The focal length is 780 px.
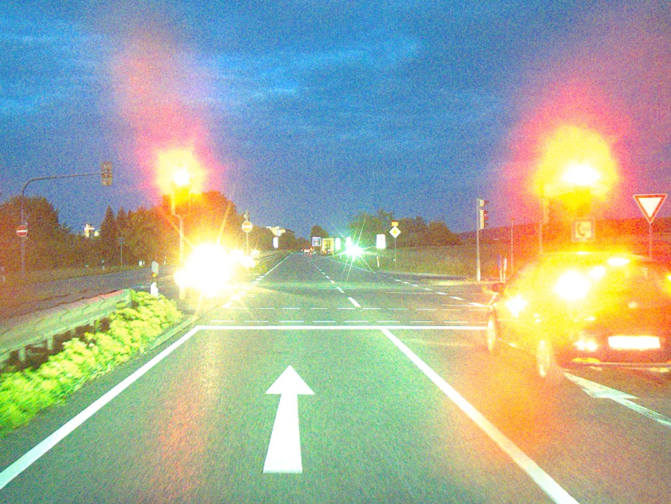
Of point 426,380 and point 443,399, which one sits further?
point 426,380

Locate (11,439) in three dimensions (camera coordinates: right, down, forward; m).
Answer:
(-2.55, 1.40, 6.04)

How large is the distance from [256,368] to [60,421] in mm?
3393

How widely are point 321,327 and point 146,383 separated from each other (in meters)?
6.72

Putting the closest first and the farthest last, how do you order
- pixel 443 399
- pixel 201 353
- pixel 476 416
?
pixel 476 416
pixel 443 399
pixel 201 353

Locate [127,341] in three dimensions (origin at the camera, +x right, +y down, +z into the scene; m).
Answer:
(-2.79, 1.14, 10.37)

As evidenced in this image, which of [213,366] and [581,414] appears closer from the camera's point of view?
[581,414]

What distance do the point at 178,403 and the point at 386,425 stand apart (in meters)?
2.12

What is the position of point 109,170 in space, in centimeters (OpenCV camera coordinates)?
(-1343, -459, 4576)

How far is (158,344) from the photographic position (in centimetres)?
1186

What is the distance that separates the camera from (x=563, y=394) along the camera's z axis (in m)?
8.43

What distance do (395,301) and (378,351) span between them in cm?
1153

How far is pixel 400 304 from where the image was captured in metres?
22.0

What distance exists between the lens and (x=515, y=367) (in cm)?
1020

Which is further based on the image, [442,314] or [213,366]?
[442,314]

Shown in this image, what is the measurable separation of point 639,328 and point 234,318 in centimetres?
991

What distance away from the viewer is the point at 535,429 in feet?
22.0

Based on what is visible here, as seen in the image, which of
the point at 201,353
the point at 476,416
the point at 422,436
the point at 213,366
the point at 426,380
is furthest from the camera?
the point at 201,353

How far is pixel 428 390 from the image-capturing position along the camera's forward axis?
835cm

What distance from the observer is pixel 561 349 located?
8662 mm

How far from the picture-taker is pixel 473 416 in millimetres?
7135

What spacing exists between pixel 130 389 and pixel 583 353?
16.2ft

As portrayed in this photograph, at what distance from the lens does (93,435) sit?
20.4 ft
